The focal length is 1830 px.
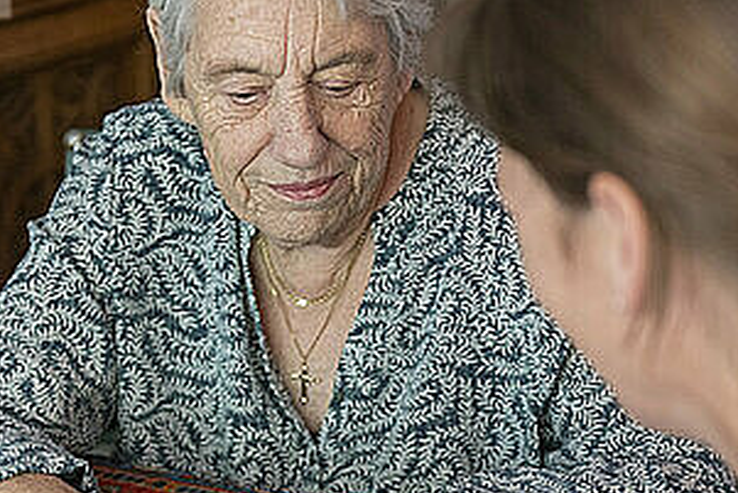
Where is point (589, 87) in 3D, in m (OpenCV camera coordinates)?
(0.12, -0.09, 1.02)

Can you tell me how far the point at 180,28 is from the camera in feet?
5.95

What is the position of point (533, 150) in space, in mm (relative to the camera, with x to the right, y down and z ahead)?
(97, -56, 1082)

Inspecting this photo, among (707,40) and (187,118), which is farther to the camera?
(187,118)

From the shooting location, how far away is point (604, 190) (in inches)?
40.7

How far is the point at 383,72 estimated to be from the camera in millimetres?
1797

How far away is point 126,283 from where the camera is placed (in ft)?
6.42

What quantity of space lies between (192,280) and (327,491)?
0.27 meters

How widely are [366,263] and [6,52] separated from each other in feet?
5.61

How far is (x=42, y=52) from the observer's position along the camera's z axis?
3.55 m

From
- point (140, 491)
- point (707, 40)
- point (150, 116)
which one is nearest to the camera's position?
point (707, 40)

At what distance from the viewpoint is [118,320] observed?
196cm

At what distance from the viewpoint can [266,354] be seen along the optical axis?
197 cm

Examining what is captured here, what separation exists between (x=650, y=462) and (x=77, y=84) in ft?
7.17

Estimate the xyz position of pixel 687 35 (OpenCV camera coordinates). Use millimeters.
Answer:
(170, -112, 976)

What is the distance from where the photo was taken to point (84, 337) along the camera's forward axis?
192 cm

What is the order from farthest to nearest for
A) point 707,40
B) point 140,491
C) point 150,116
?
point 150,116 > point 140,491 > point 707,40

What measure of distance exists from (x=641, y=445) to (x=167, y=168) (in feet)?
2.01

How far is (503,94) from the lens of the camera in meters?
1.08

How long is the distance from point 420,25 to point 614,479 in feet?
1.60

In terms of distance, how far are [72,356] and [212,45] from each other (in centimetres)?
37

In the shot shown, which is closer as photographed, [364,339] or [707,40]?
[707,40]

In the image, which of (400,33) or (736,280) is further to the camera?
(400,33)
